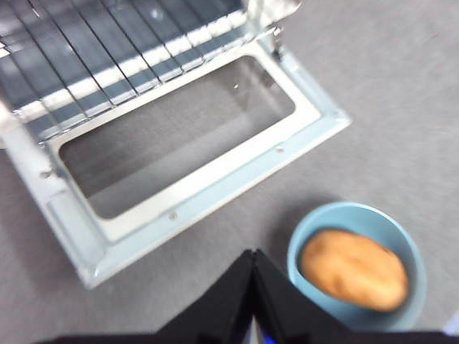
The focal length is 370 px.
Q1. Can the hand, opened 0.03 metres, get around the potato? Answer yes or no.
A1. no

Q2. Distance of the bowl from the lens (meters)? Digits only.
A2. 0.353

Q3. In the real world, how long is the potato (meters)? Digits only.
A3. 0.094

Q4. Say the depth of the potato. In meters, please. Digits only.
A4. 0.318

